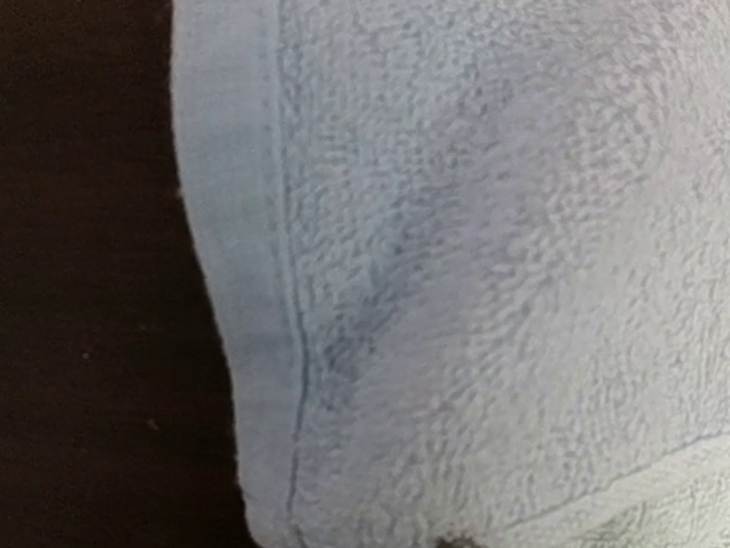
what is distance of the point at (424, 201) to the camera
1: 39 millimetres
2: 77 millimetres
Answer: 2
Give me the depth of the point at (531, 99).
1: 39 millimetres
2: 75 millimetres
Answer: 2
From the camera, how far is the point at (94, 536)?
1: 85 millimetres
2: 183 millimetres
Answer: 1
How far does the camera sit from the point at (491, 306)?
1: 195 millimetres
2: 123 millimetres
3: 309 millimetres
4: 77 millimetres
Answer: 4
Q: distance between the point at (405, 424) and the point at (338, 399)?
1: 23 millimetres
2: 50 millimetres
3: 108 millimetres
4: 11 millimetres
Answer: 4
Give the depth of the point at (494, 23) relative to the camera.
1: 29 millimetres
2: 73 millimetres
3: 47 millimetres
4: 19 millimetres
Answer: 2
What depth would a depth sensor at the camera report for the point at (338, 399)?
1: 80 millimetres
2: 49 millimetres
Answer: 1
